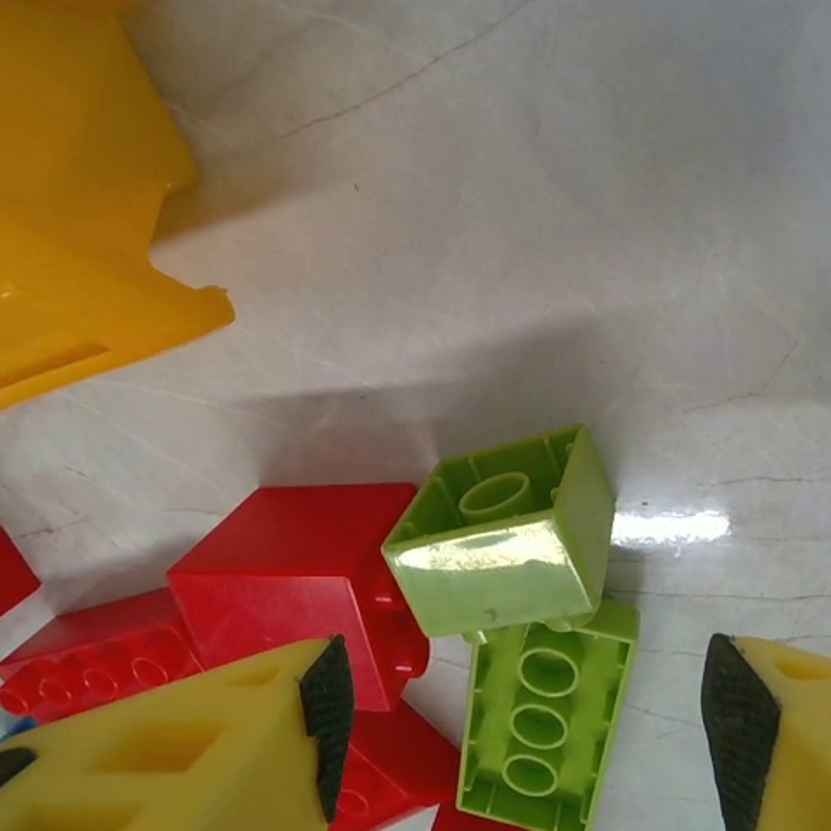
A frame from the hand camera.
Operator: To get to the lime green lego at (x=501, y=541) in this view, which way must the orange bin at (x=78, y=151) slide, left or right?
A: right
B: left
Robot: A
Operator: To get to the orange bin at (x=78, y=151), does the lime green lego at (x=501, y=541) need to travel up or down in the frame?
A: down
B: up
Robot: B
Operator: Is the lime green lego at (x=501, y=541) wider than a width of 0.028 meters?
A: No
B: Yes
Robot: B
